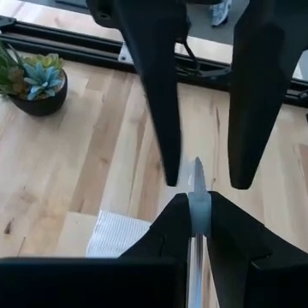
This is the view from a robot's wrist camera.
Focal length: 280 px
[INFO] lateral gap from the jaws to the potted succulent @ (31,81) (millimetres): 218 left
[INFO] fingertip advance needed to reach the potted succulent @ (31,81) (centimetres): 33.0
